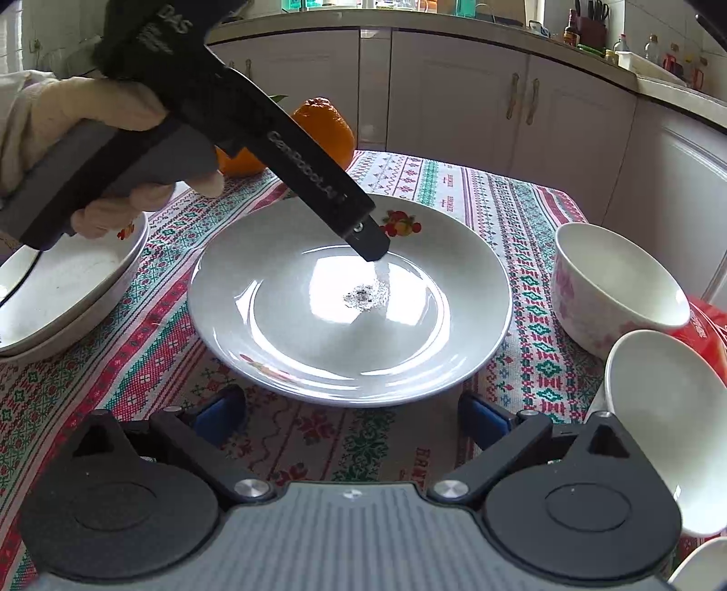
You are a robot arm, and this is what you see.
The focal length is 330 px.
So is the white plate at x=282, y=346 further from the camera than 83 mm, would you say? Yep.
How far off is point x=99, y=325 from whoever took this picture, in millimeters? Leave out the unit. 190
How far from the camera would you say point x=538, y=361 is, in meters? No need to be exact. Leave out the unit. 0.17
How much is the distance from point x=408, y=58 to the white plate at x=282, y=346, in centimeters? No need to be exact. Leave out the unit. 91
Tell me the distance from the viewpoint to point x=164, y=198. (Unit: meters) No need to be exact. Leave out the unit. 0.15
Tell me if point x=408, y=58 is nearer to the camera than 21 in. Nope.
